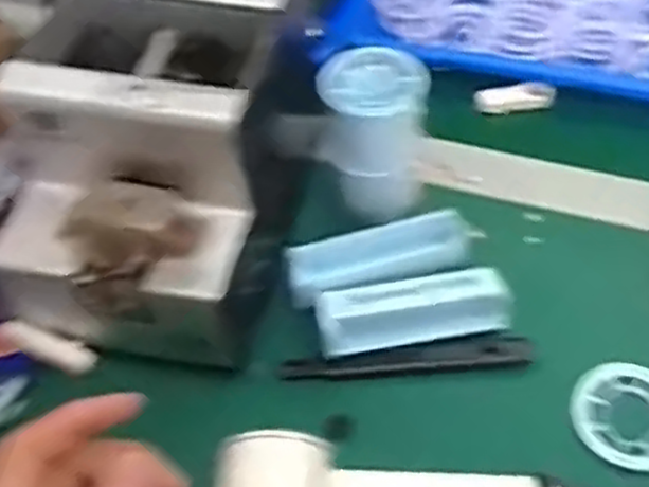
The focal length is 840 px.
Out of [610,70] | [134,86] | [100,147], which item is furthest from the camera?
[610,70]

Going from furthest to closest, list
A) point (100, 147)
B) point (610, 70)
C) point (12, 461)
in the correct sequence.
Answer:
point (610, 70), point (100, 147), point (12, 461)

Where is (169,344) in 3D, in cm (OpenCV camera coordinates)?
(-8.3, 5.4, 47.9)

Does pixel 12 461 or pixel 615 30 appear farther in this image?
pixel 615 30

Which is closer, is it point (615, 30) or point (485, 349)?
point (485, 349)

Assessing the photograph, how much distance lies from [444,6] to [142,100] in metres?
0.317

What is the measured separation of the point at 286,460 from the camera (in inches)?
15.65

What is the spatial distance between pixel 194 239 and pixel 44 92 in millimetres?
100

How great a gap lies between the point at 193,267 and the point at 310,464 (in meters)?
0.111

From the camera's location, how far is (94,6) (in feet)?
1.529

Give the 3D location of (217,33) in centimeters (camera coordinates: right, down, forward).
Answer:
(-5.8, -11.5, 46.0)

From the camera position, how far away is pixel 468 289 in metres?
0.475

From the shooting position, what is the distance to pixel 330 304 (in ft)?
1.543

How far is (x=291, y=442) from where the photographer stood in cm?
40.2

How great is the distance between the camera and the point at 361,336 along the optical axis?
1.551 feet

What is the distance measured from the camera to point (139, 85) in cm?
40.8

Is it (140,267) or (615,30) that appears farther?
(615,30)

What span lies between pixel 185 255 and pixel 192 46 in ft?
0.384

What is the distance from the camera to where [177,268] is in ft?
1.408

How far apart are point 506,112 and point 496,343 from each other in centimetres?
19.6

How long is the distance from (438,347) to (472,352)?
19 mm

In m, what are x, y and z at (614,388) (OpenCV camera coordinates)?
(0.158, 0.079, 0.452)

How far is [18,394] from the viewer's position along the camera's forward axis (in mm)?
481
